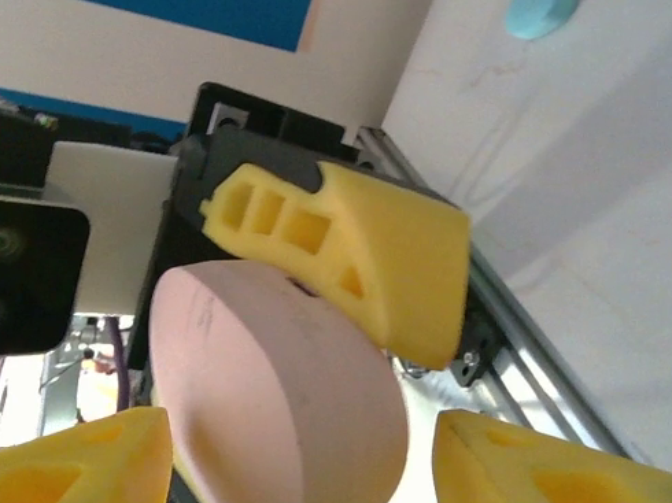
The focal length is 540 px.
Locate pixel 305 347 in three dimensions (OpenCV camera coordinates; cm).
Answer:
(-0.5, 1.4, 8.0)

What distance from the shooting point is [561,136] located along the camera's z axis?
44.0cm

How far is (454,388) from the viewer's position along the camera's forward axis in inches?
20.67

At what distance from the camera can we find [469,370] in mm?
496

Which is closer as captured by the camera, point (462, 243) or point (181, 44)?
point (462, 243)

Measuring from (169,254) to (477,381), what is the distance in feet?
1.340

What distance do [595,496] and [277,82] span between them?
683mm

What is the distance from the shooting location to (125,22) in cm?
60.4

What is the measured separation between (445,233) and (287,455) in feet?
0.164

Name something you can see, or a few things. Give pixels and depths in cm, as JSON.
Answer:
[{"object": "table", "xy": [600, 184], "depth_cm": 40.2}]

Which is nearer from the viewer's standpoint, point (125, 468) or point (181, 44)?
point (125, 468)

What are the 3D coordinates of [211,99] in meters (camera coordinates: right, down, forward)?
(-0.035, -0.043, 0.149)

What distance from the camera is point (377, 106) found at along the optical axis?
0.757 m

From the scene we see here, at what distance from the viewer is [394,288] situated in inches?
3.57

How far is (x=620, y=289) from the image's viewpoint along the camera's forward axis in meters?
0.379

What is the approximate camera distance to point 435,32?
0.624 m

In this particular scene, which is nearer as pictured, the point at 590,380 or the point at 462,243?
the point at 462,243

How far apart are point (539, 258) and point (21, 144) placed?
1.331ft
